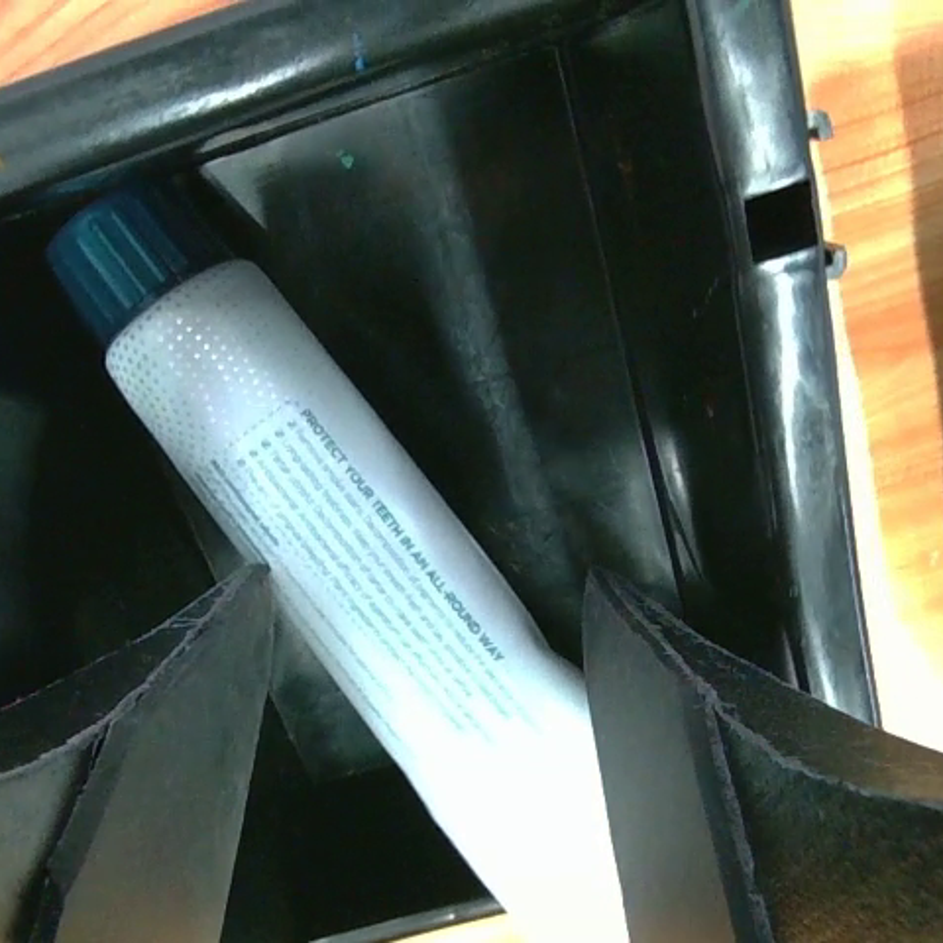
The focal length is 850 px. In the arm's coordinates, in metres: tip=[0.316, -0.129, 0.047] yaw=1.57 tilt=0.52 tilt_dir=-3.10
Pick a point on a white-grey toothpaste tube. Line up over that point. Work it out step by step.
White-grey toothpaste tube: at (342, 541)
Where the gripper would land: (425, 578)
Offset right in the image ≈ -0.013 m
Offset up in the image ≈ 0.010 m
Image right, in the arm's axes = (cos(yaw), sin(yaw)) = (cos(1.57), sin(1.57)) = (0.001, 1.000)
Image up, in the arm's axes = (-sin(yaw), cos(yaw)) = (-1.000, 0.001)
Move = offset right × image right + offset up × image up = -0.013 × (0.001, 1.000) + 0.010 × (-1.000, 0.001) = (-0.010, -0.013) m
Goal = tip + move = (0.316, -0.129) + (-0.010, -0.013) = (0.306, -0.142) m
Length of the move = √((-0.010)² + (-0.013)²) = 0.016 m
Lined up to begin with (within 0.02 m)? 0.016 < 0.02, so yes
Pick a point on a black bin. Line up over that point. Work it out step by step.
Black bin: at (765, 413)
Where the gripper would land: (425, 578)
Offset right in the image ≈ 0.040 m
Offset up in the image ≈ 0.043 m
Image right, in the arm's axes = (cos(yaw), sin(yaw)) = (cos(1.57), sin(1.57)) = (0.001, 1.000)
Image up, in the arm's axes = (-sin(yaw), cos(yaw)) = (-1.000, 0.001)
Move = offset right × image right + offset up × image up = 0.040 × (0.001, 1.000) + 0.043 × (-1.000, 0.001) = (-0.043, 0.040) m
Goal = tip + move = (0.316, -0.129) + (-0.043, 0.040) = (0.273, -0.089) m
Length of the move = √((-0.043)² + 0.040²) = 0.059 m
Lined up to begin with (within 0.02 m)? 0.059 ≥ 0.02, so no
